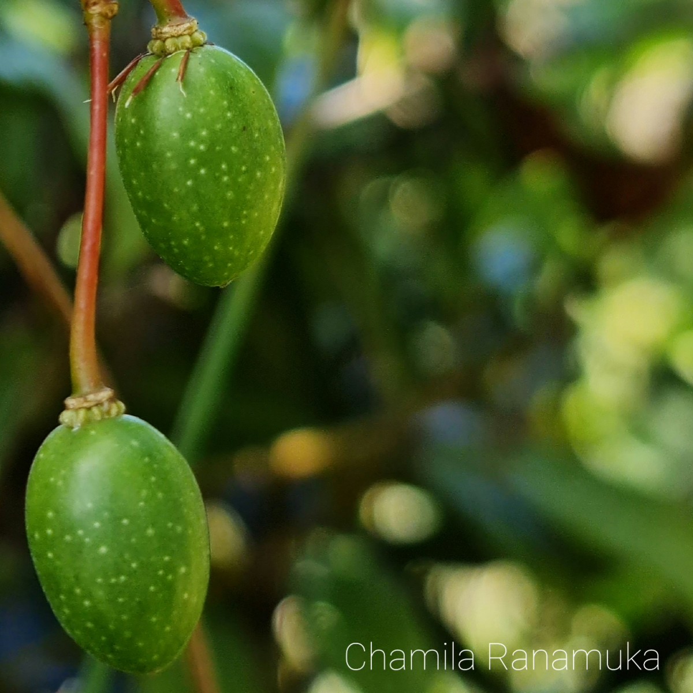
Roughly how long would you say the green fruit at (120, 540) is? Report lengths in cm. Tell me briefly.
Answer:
A ruler laid along the green fruit at (120, 540) would read about 2.2cm.
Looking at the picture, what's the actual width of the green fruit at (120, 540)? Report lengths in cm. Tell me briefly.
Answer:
Side to side, the width of the green fruit at (120, 540) is about 1.5cm.
